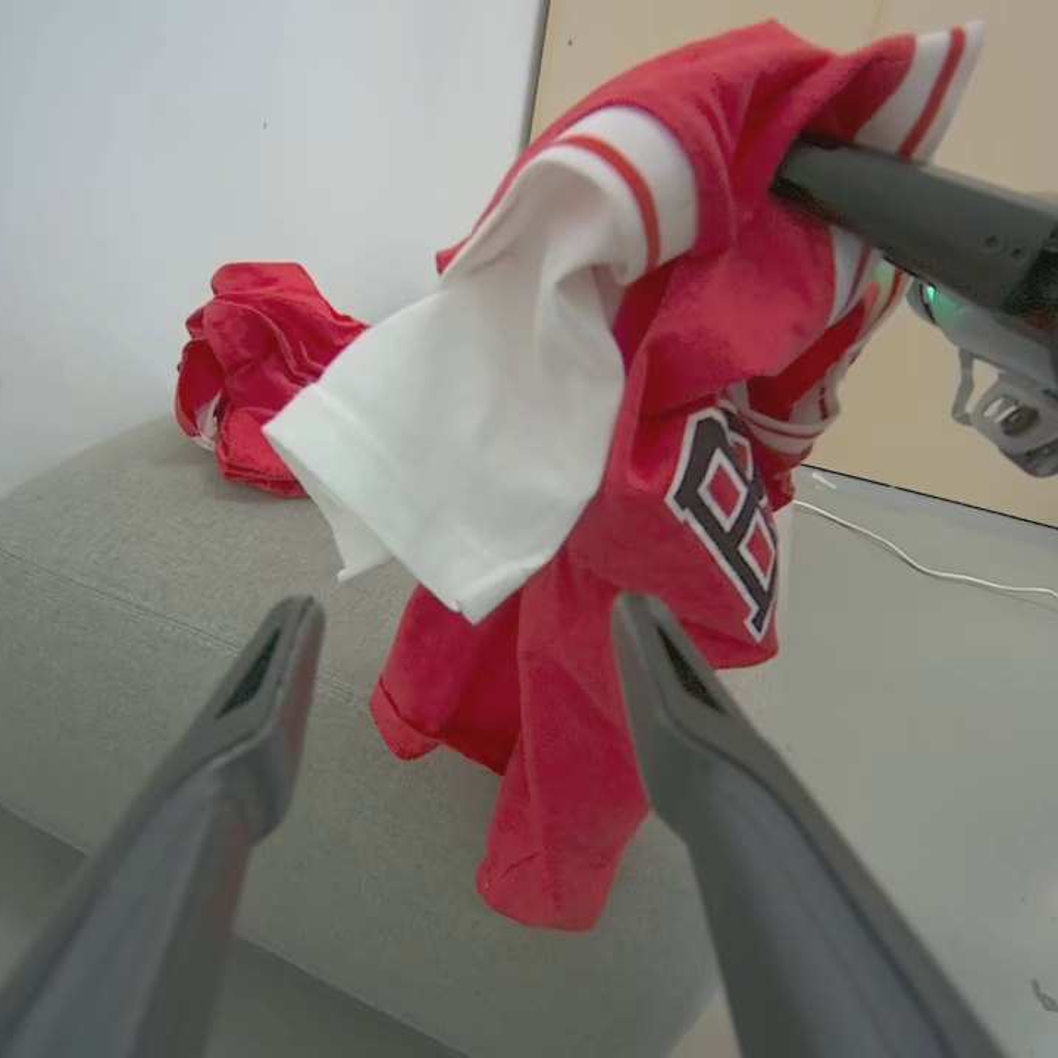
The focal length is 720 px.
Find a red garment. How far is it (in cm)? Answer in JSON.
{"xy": [268, 332], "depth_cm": 46.4}
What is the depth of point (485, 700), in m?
0.28
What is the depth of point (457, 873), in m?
0.37
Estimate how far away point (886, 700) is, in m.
0.95
